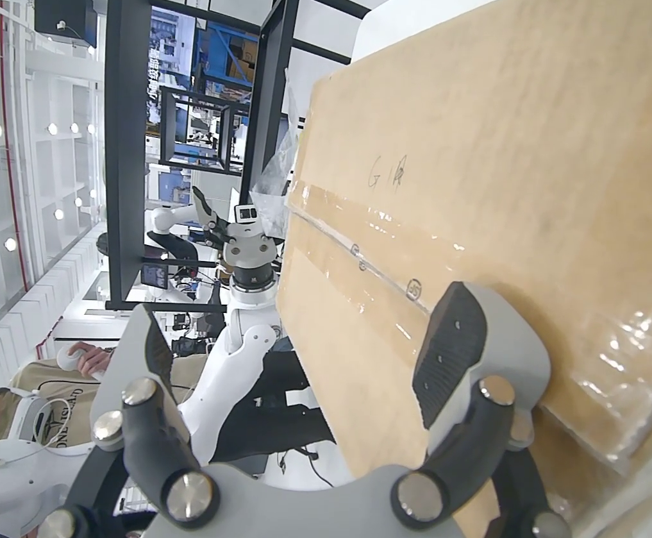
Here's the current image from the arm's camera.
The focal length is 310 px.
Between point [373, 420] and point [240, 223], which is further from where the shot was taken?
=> Point [240, 223] lies farther out.
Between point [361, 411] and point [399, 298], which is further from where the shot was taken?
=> Point [361, 411] lies farther out.
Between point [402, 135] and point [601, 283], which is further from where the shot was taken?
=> Point [402, 135] lies farther out.
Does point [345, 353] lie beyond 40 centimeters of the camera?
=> No
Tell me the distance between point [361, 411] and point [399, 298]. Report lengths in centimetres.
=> 7 centimeters or so.
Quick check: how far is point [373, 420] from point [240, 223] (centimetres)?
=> ~34 centimeters
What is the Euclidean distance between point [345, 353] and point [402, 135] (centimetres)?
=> I get 13 centimeters.
